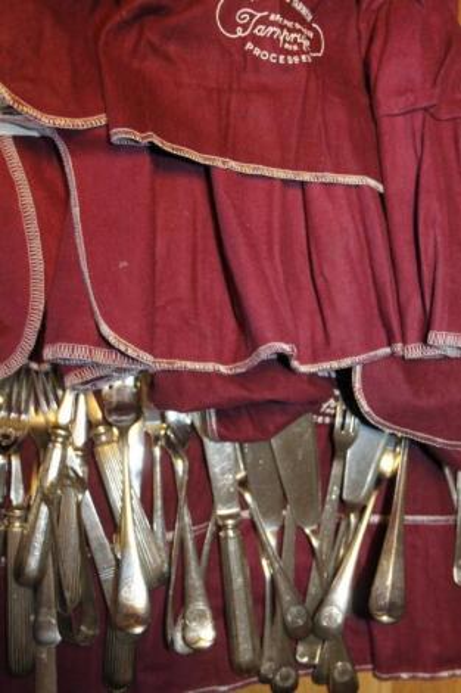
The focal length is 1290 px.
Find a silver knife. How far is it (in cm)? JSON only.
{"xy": [273, 527], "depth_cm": 85.4}
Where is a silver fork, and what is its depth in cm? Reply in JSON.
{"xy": [329, 527], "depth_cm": 85.8}
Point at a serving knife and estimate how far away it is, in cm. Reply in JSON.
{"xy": [233, 556], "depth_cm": 83.8}
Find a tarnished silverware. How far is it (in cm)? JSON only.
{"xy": [127, 535], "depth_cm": 79.0}
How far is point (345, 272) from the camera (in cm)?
71.8
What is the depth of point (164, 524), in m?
0.836
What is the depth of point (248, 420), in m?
0.787
